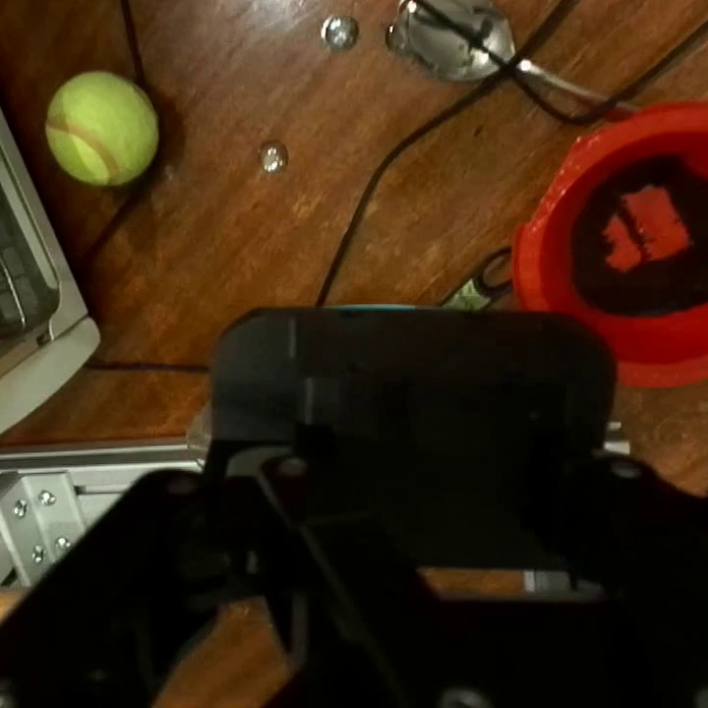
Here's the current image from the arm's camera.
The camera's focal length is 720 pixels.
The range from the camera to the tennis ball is 15.5 inches.
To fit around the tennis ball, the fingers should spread 2.4 inches.
